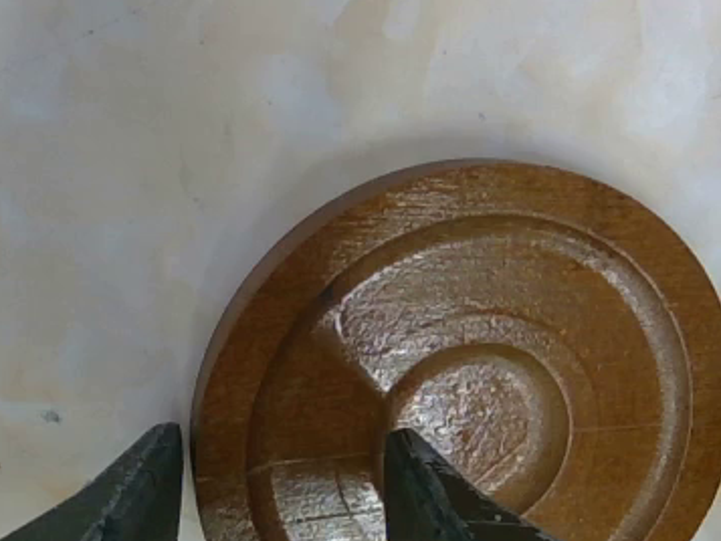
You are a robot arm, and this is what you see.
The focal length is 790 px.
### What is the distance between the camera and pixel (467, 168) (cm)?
14.4 cm

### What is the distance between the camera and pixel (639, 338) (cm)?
15.7 cm

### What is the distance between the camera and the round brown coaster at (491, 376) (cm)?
15.3 cm

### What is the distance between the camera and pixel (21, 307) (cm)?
13.5 cm

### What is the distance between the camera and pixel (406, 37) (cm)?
14.4 cm

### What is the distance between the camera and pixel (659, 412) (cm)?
16.2 cm

